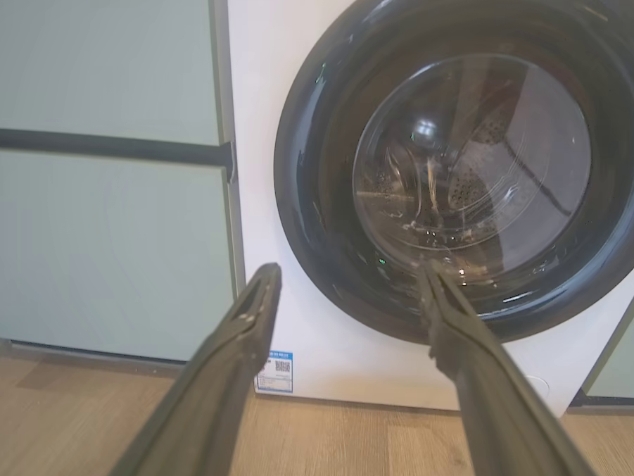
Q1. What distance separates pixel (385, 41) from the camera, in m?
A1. ~0.342 meters

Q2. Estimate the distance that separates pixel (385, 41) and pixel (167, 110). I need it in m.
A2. ~0.273 meters

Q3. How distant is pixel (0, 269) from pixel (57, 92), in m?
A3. ~0.346 meters

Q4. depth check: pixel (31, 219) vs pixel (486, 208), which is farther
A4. pixel (31, 219)

